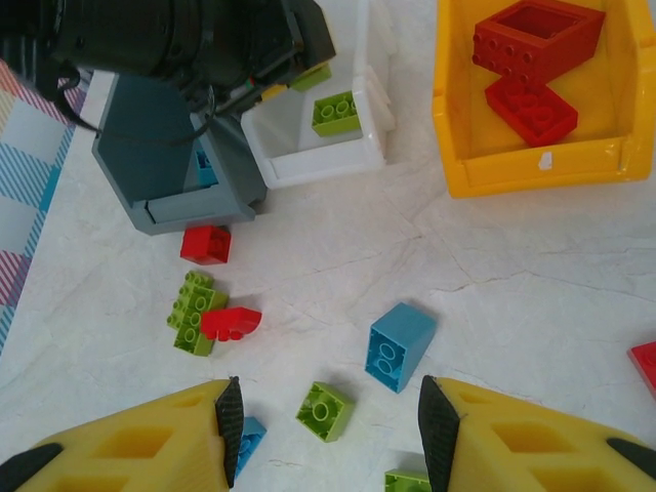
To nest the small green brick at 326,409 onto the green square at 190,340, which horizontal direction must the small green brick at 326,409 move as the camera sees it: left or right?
Left.
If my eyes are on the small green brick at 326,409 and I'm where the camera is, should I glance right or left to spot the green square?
Left.
